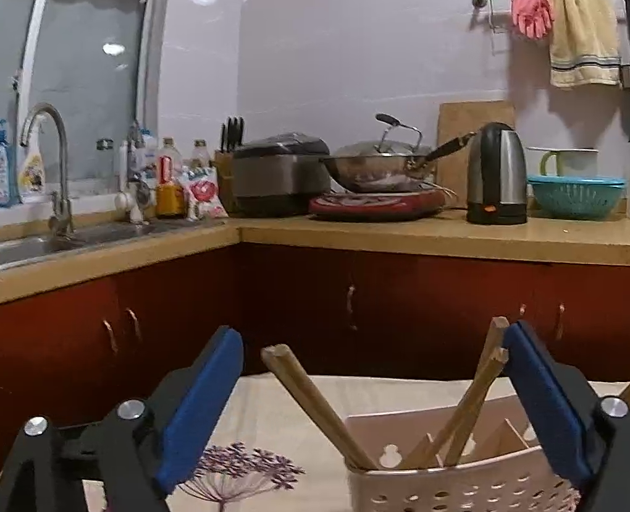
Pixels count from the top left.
* **camera-to-spot at (460, 230) distance:** 72.2 centimetres
* **lens-to-L-shaped counter @ (493, 237) distance:** 63.6 centimetres
* **the spot at (209, 490) depth from viewpoint:** 33.4 centimetres
* **farther target (the spot at (95, 311), the spot at (188, 156)):** the spot at (188, 156)
* **nearer to lens (the spot at (259, 478) / the spot at (576, 132)):** the spot at (259, 478)
* **distance from the L-shaped counter @ (493, 237) to the spot at (259, 478):** 55.2 centimetres
